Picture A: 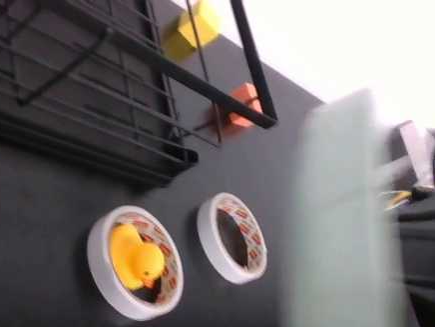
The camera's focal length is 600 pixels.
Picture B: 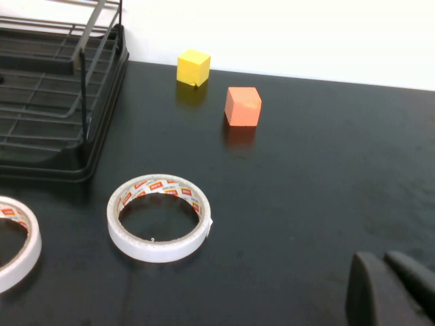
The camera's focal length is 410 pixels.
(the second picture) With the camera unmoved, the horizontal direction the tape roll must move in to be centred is right.
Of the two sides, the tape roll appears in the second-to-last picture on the left.
